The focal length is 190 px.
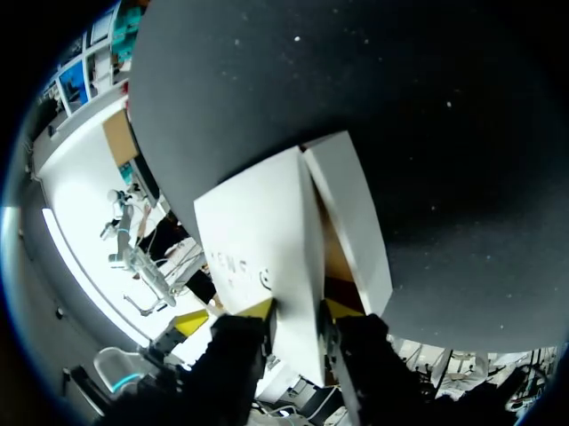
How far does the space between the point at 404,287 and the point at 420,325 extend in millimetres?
74

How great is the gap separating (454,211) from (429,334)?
0.174 meters

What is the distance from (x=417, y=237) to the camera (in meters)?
0.103

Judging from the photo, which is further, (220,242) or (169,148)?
(169,148)

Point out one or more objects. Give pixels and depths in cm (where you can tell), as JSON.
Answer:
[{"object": "brown slit", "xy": [329, 257]}, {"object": "printed top panel", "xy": [258, 257], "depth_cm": 12.1}, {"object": "white box", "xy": [254, 231], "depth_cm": 11.6}]

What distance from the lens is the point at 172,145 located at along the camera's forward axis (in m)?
0.245

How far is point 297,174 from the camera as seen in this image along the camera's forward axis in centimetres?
8.0

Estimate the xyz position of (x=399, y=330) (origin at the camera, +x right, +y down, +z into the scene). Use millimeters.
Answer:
(133, 134, 189)

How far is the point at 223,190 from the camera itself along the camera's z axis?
0.140 metres

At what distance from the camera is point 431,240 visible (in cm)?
9.7

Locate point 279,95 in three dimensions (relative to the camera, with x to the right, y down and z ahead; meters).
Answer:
(-0.011, -0.084, 0.096)

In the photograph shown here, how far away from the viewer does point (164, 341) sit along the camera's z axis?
0.448ft

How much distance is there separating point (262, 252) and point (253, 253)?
12 mm

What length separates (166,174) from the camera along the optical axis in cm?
37.7

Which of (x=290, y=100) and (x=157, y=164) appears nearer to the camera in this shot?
(x=290, y=100)

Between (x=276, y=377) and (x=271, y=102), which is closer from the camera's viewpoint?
(x=271, y=102)

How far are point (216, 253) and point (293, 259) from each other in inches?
4.96

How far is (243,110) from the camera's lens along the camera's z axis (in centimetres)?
12.0
